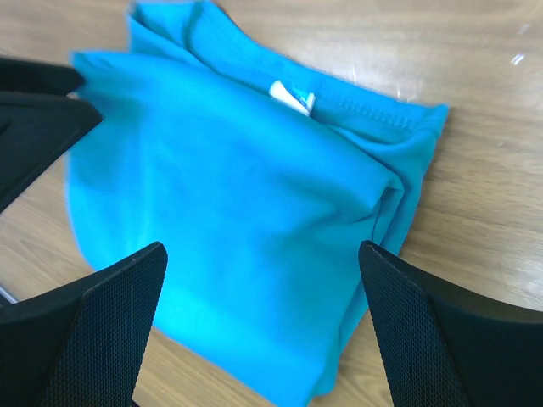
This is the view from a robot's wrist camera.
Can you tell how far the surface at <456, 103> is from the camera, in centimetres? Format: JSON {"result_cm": 15}
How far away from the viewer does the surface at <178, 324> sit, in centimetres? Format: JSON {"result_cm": 21}
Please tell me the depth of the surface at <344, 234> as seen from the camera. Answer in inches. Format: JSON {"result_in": 7}
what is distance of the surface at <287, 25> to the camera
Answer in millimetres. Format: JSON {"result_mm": 179}
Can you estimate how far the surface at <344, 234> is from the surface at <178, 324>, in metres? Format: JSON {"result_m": 0.12}
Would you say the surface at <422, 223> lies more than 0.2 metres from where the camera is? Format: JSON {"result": false}
